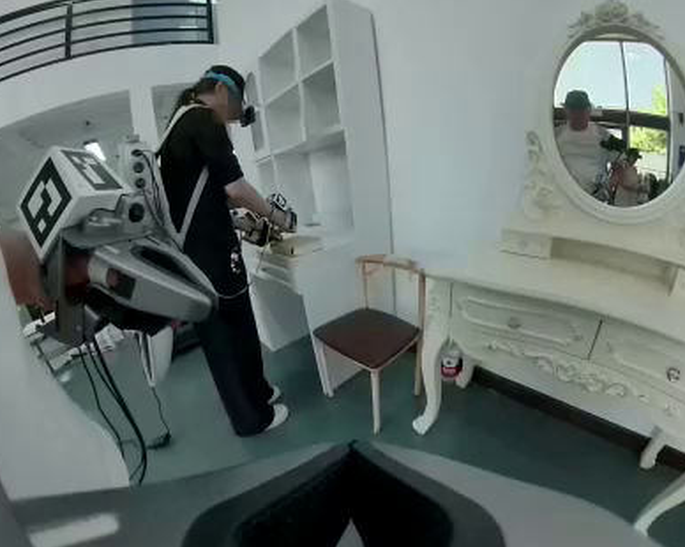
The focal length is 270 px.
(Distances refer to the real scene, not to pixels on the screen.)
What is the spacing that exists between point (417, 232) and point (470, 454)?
1.064m

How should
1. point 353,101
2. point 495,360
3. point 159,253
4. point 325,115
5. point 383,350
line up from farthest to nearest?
point 325,115
point 353,101
point 383,350
point 495,360
point 159,253

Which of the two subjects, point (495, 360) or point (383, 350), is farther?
point (383, 350)

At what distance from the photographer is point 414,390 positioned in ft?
4.108

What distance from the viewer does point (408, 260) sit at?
117.6 cm

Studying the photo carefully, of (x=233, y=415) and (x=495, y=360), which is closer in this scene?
(x=495, y=360)

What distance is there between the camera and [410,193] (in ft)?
4.303

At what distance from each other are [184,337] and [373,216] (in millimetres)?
1749

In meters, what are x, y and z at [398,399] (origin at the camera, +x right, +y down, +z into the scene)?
(0.278, 0.627, 1.214)

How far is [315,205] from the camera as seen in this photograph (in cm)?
191.2

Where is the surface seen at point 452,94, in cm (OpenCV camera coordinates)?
(43.9, -75.7, 98.2)

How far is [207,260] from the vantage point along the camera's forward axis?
899 millimetres

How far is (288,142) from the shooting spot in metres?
1.671

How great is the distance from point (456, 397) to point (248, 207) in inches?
50.24

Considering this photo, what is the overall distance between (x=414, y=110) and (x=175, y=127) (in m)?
0.977

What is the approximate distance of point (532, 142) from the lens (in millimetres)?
774

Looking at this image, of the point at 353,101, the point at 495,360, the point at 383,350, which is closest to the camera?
the point at 495,360

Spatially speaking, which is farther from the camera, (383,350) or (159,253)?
(383,350)

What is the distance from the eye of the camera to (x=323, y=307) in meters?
1.243

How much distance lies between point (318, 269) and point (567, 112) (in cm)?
112.0

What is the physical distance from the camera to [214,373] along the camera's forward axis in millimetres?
1001

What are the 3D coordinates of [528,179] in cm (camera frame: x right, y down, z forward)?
(64.7, -35.6, 82.0)

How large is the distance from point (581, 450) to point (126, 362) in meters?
3.149
